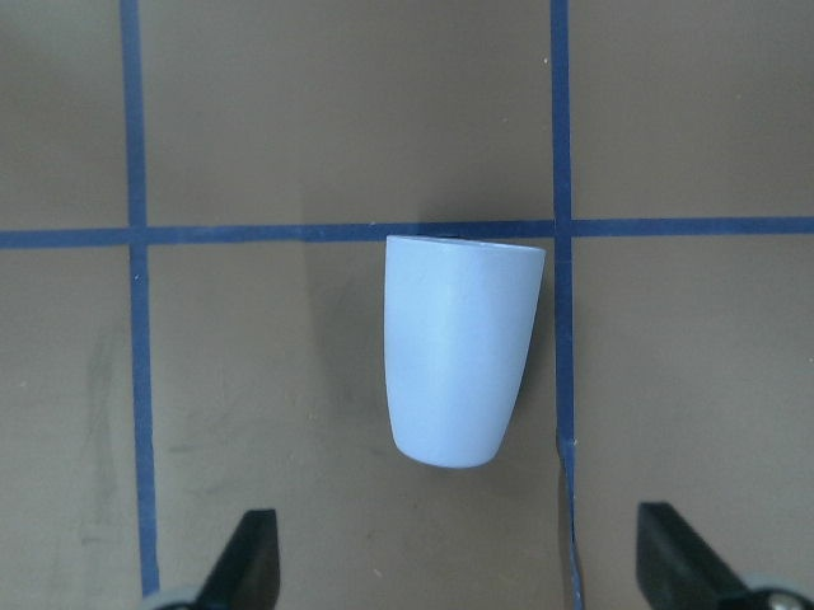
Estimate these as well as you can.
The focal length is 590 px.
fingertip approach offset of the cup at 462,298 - 11 cm
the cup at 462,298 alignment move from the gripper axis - Right by 1 cm, then up by 5 cm
